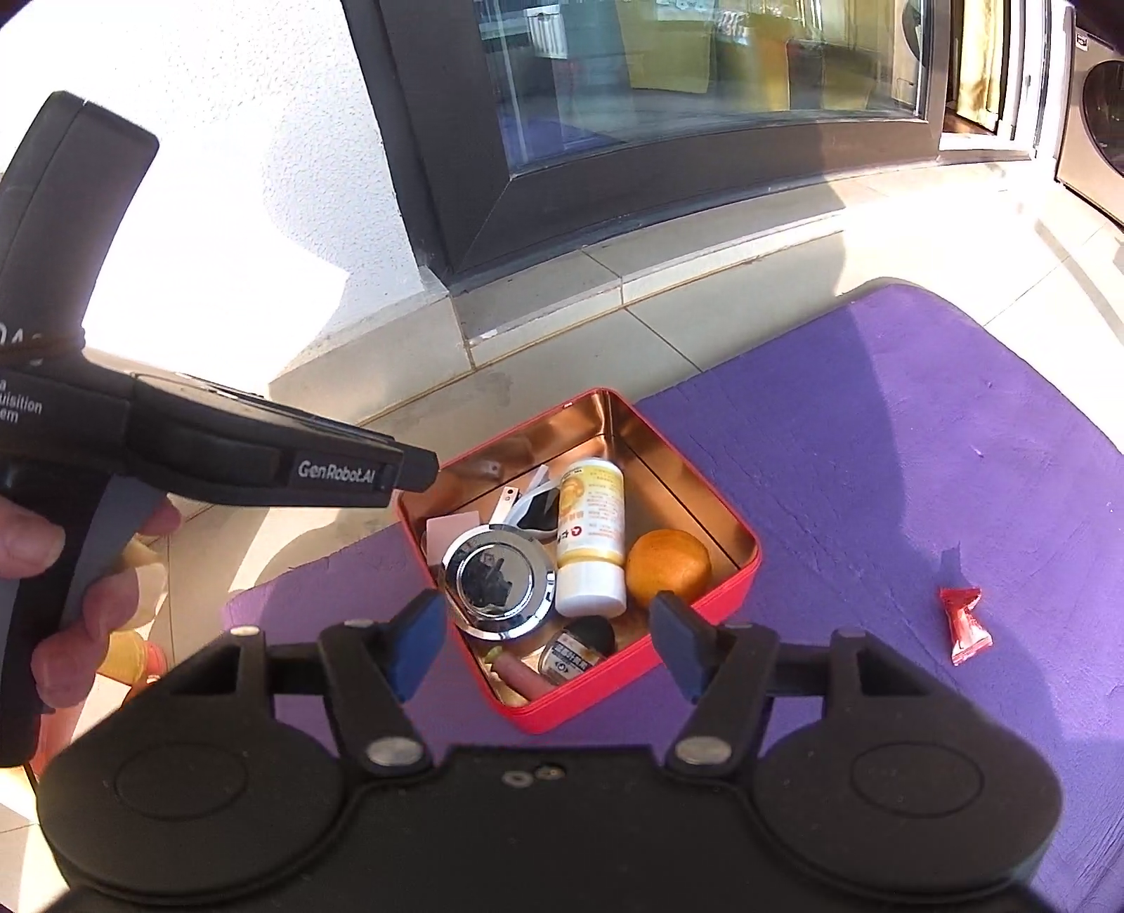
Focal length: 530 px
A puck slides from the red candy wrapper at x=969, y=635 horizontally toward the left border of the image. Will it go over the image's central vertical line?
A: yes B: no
A
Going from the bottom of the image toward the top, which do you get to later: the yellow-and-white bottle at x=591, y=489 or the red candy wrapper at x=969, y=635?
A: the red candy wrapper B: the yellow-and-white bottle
B
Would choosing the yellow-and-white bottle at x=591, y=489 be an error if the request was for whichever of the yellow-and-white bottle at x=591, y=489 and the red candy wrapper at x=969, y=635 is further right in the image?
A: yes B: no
A
